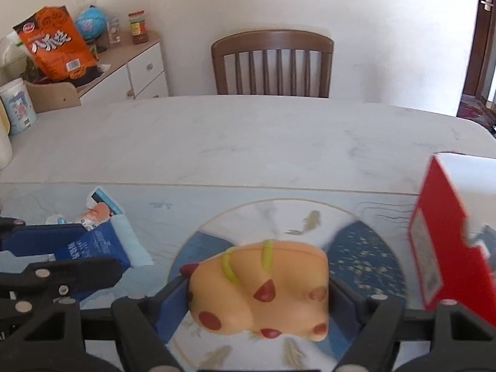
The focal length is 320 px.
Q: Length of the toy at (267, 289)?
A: 0.057 meters
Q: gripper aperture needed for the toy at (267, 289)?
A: 0.038 meters
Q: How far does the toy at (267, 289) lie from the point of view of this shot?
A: 0.122 meters
